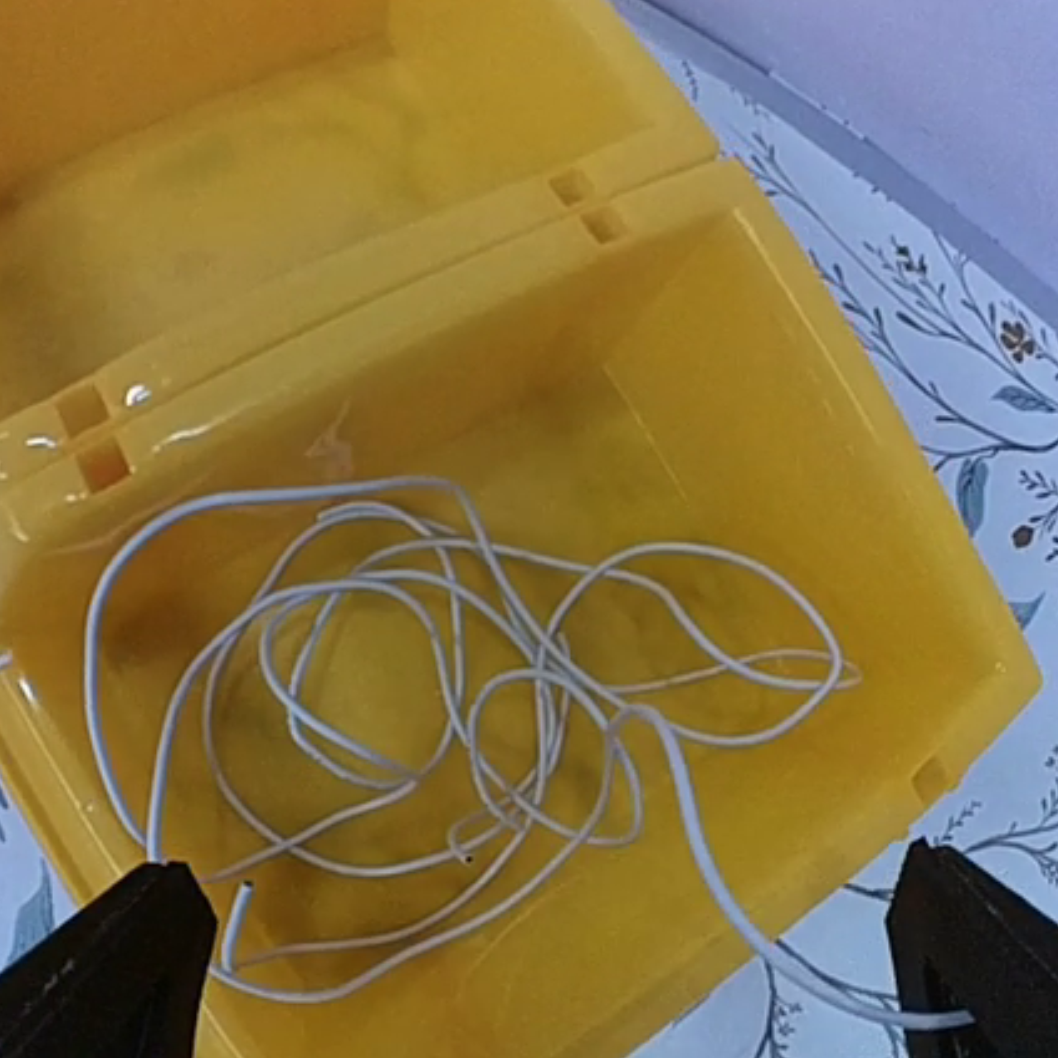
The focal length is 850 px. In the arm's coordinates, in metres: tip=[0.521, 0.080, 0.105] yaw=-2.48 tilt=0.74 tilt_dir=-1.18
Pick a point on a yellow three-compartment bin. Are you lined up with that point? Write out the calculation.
Yellow three-compartment bin: pixel (217, 187)
Going straight down, the gripper lands at: (448, 820)
Gap right in the image ≈ -0.064 m
Gap up in the image ≈ 0.156 m
Image right, in the arm's axes = (cos(yaw), sin(yaw)) = (cos(-2.48), sin(-2.48)) = (-0.789, -0.614)
Image up, in the arm's axes = (-sin(yaw), cos(yaw)) = (0.614, -0.789)
Move = gap right · image right + gap up · image up = -0.064 · (-0.789, -0.614) + 0.156 · (0.614, -0.789) = (0.146, -0.084) m
Target = tip + move = (0.521, 0.080) + (0.146, -0.084) = (0.667, -0.004) m
Distance to move = √(0.146² + (-0.084)²) = 0.168 m
Lined up (within 0.02 m)? 0.168 ≥ 0.02, so no
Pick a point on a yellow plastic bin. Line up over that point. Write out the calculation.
Yellow plastic bin: pixel (638, 372)
Going straight down, the gripper lands at: (448, 820)
Gap right in the image ≈ 0.045 m
Gap up in the image ≈ 0.105 m
Image right, in the arm's axes = (cos(yaw), sin(yaw)) = (cos(-2.48), sin(-2.48)) = (-0.789, -0.614)
Image up, in the arm's axes = (-sin(yaw), cos(yaw)) = (0.614, -0.789)
Move = gap right · image right + gap up · image up = 0.045 · (-0.789, -0.614) + 0.105 · (0.614, -0.789) = (0.029, -0.110) m
Target = tip + move = (0.521, 0.080) + (0.029, -0.110) = (0.550, -0.030) m
Distance to move = √(0.029² + (-0.110)²) = 0.114 m
Lined up before the move (within 0.02 m)? 0.114 ≥ 0.02, so no
